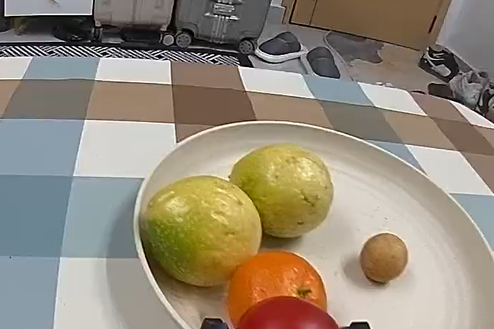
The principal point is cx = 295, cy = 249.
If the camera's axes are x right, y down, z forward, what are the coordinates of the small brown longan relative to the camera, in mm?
(58, 22, 257)

